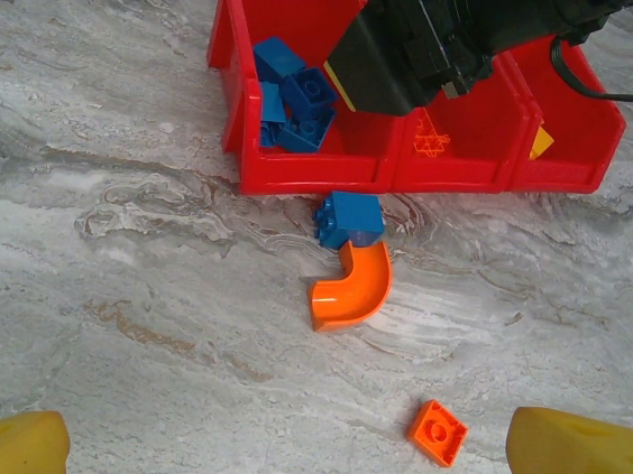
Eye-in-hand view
- In the displayed image, does the blue lego @ (349, 217) lie down or up relative to the small flat orange lego @ (436, 431)?
= up
- Picture-wise, does getting the curved orange lego @ (349, 288) to the small flat orange lego @ (436, 431) require moving it down or up?
= down
- Is the small flat orange lego @ (436, 431) too wide for a parallel gripper with a 70 millimetres stroke? Reply YES or NO.
= NO
- Does the small flat orange lego @ (436, 431) have to shift right or left so it's in the horizontal middle of the photo?
= left
